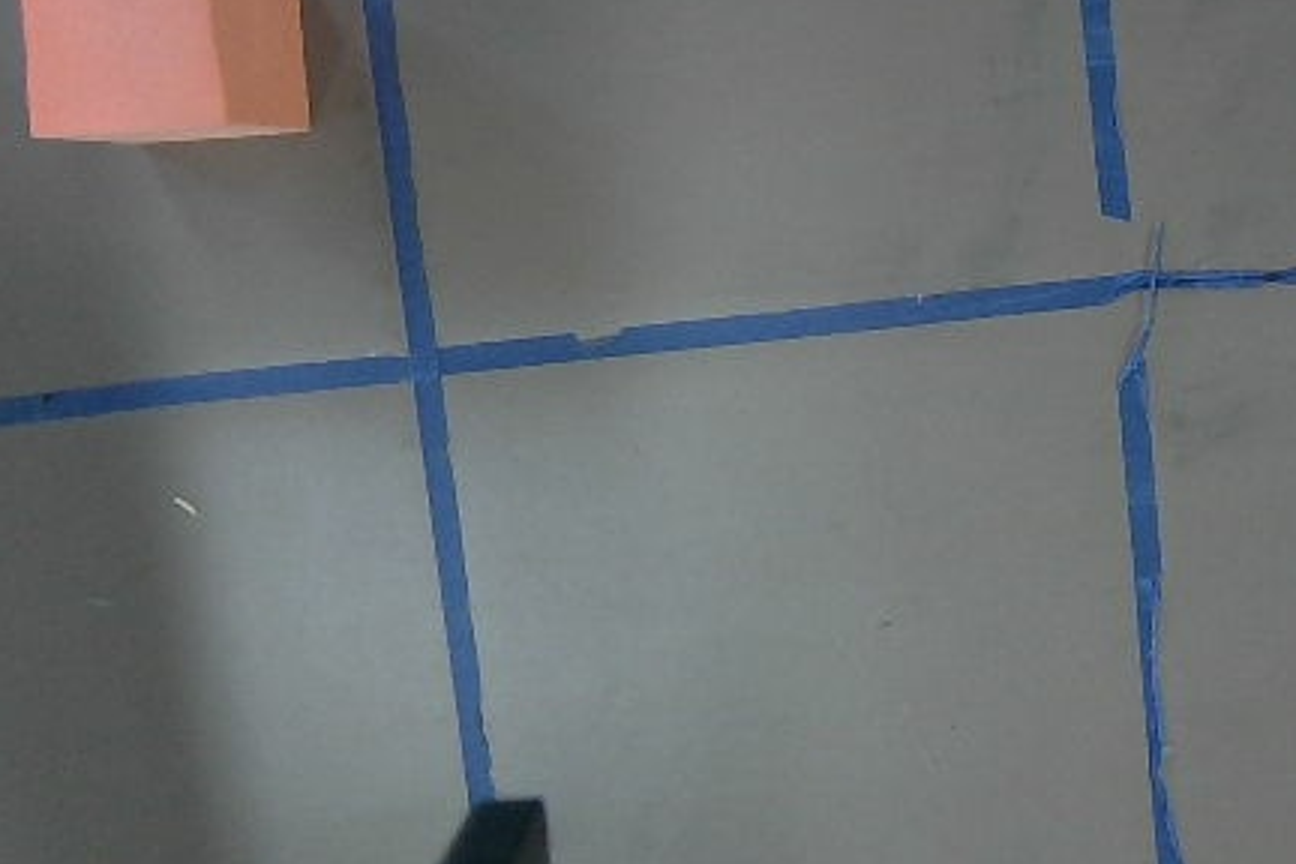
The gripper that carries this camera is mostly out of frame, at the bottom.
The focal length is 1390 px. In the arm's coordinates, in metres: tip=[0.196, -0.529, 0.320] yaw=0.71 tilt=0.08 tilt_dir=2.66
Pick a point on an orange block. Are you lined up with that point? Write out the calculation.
Orange block: pixel (166, 31)
Spot straight below the gripper: (932, 459)
Error right in the image ≈ -0.229 m
Error up in the image ≈ 0.143 m
Image right, in the arm's axes = (cos(yaw), sin(yaw)) = (cos(0.71), sin(0.71)) = (0.758, 0.652)
Image up, in the arm's axes = (-sin(yaw), cos(yaw)) = (-0.652, 0.758)
Move = error right * image right + error up * image up = -0.229 * (0.758, 0.652) + 0.143 * (-0.652, 0.758) = (-0.267, -0.041) m
Goal = tip + move = (0.196, -0.529) + (-0.267, -0.041) = (-0.071, -0.570) m
Distance to move = sqrt((-0.267)^2 + (-0.041)^2) = 0.270 m
Lined up (within 0.02 m)? 0.270 >= 0.02, so no
